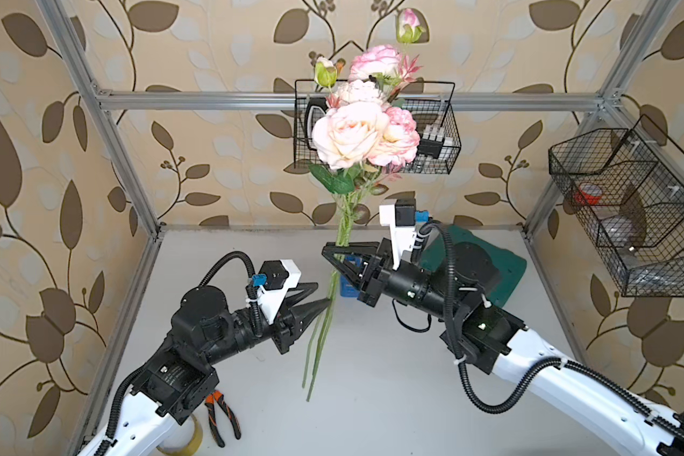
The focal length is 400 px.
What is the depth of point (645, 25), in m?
0.800
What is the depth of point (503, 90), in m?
0.923
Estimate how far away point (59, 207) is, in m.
0.839
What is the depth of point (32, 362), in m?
0.757
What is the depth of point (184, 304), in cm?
49.0
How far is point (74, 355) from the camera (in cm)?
88.6
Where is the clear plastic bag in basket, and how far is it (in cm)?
(618, 231), 81.1 cm
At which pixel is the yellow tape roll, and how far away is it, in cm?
(191, 448), 80.2 cm
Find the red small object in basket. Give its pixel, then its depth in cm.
(579, 195), 82.8 cm
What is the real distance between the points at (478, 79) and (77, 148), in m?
0.934
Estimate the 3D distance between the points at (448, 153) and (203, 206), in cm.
72.5
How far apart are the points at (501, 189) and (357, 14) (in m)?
0.635
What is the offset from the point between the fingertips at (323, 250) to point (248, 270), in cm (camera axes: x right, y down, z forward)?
-10.2, 2.9, -6.0
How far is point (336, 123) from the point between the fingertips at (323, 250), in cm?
20.1
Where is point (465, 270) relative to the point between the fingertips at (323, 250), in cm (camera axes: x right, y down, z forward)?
16.9, 2.9, -11.0
